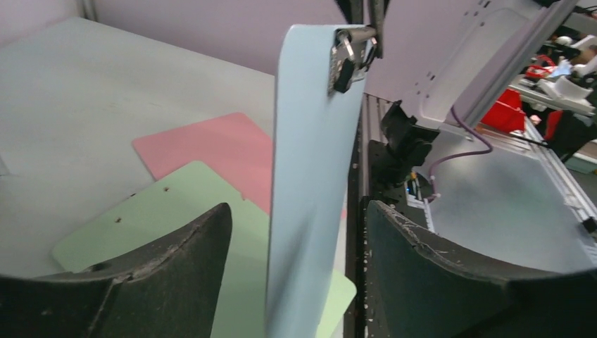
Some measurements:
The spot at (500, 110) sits 0.83m from the camera.
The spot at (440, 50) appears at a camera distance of 0.72m.
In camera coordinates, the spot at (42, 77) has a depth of 0.54m.
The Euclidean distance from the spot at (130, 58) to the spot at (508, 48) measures 0.84m.
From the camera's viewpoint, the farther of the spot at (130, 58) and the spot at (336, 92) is the spot at (130, 58).
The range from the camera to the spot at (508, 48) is 0.68m.
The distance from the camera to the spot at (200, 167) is 0.48m.
